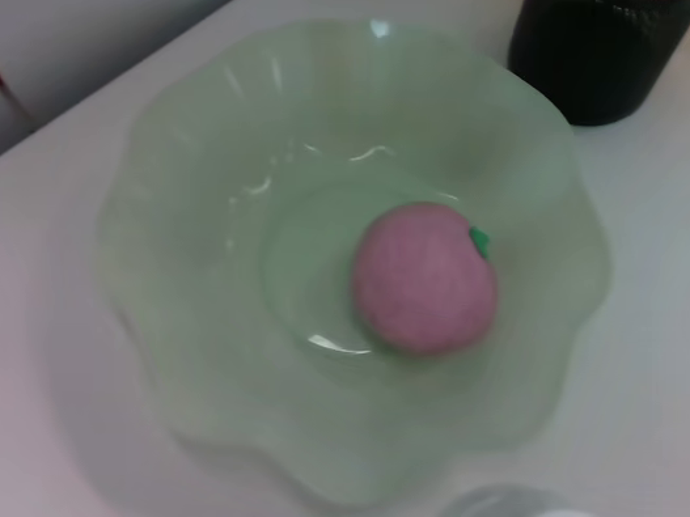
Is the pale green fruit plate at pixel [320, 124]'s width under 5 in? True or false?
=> false
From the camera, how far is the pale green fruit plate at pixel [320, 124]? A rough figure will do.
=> It's about 16 in away.
